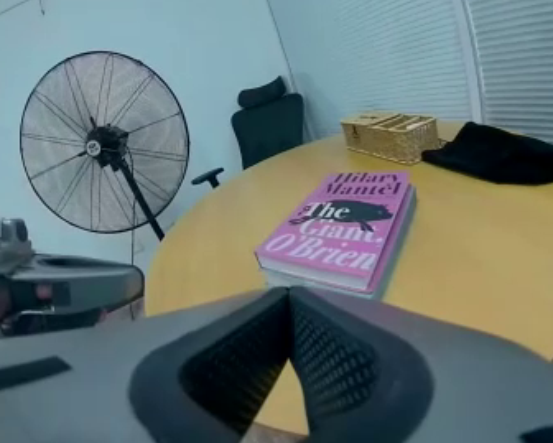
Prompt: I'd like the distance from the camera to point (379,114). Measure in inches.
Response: 25.2 inches.

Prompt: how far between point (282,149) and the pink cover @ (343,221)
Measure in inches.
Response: 46.0 inches.

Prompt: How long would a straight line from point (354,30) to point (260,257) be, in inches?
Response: 38.3 inches.

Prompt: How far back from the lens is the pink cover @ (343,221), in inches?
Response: 13.0 inches.

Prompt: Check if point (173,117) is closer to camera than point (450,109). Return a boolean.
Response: False

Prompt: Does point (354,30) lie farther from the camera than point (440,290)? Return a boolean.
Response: True

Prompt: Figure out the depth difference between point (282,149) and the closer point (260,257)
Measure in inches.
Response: 42.4 inches.

